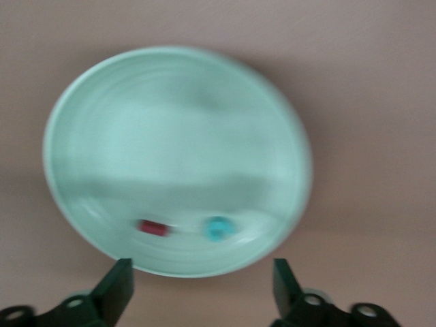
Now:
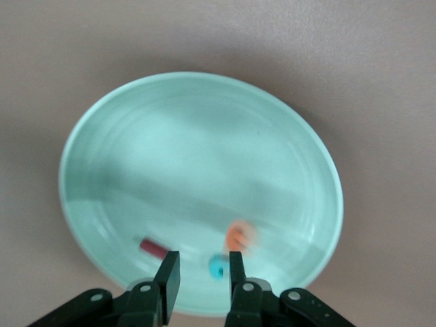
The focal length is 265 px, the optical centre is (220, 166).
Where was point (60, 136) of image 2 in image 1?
[41, 144]
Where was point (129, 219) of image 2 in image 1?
[123, 206]
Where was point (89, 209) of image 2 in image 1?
[84, 204]
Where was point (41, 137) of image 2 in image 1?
[26, 149]
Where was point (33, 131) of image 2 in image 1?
[16, 145]
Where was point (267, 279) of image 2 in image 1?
[261, 231]
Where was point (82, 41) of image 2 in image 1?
[37, 50]
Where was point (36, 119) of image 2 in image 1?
[16, 133]
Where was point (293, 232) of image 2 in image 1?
[272, 180]
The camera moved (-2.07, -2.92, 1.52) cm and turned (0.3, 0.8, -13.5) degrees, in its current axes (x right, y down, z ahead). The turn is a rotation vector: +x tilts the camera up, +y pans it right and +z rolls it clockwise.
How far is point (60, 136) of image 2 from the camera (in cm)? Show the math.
Same point in image 1: (41, 144)
Lens distortion: small
Without the rotation = (41, 144) rotated by (-0.3, -0.8, 13.5) degrees = (46, 103)
Disparity in y = 103 − 136 = -33 px
Pixels from centre = 103 − 166 = -63 px
Depth = (focal length × move down − pixels from centre × move ahead) ÷ disparity = (265 × (-2.92) − (-63) × 1.52) ÷ (-33) = (-773.8 − (-95.76)) ÷ (-33) = -678.04 ÷ (-33) = 20.5 cm
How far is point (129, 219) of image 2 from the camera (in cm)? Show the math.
Same point in image 1: (123, 206)
Lens distortion: small
Without the rotation = (123, 206) rotated by (-0.3, -0.8, 13.5) degrees = (112, 183)
Disparity in y = 183 − 219 = -36 px
Pixels from centre = 183 − 166 = 17 px
Depth = (focal length × move down − pixels from centre × move ahead) ÷ disparity = (265 × (-2.92) − 17 × 1.52) ÷ (-36) = (-773.8 − 25.84) ÷ (-36) = -799.64 ÷ (-36) = 22.2 cm
